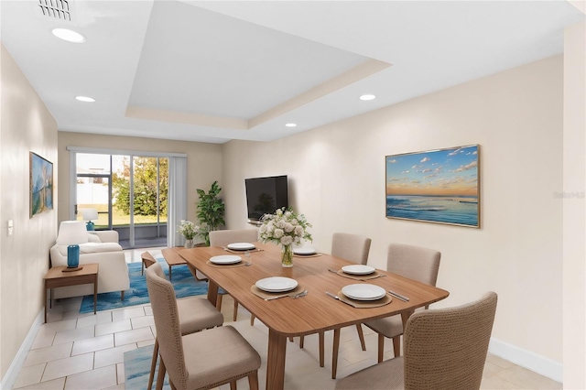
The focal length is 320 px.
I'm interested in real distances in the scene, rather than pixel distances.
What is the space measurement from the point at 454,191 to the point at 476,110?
725 millimetres

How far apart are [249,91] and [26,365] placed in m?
3.20

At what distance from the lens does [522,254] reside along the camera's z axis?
249 cm

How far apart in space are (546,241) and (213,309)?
2.46 m

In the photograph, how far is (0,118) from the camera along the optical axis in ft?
6.85

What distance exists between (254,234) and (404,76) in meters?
2.21

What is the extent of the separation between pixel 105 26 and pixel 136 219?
264 inches

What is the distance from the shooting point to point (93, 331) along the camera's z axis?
309cm

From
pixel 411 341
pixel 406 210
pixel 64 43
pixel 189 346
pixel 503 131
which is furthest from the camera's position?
pixel 406 210

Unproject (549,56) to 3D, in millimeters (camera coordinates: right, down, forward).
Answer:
(1836, -992, 2301)

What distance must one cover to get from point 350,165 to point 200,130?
2597 millimetres

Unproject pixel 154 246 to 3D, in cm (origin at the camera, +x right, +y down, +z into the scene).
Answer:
(-332, 124, 770)

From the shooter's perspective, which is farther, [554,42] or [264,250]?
[264,250]

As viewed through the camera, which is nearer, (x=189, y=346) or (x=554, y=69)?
(x=189, y=346)

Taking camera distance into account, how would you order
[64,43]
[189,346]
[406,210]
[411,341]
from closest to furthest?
[411,341] < [189,346] < [64,43] < [406,210]

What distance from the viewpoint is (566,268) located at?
1895 millimetres

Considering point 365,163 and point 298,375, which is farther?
point 365,163

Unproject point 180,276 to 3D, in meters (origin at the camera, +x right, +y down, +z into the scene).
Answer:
(-1.77, 1.28, 5.07)

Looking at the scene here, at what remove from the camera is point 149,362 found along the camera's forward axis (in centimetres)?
253

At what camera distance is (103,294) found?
164 inches

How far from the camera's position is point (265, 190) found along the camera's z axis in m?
5.85

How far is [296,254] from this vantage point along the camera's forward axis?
2740mm

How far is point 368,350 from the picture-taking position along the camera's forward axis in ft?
8.98
